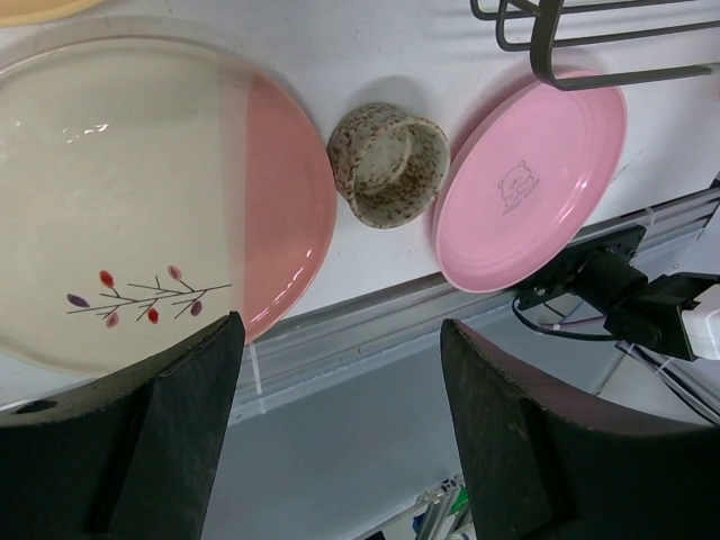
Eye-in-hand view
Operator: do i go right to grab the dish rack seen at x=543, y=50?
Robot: yes
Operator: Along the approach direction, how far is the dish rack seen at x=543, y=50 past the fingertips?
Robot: ~0.093 m
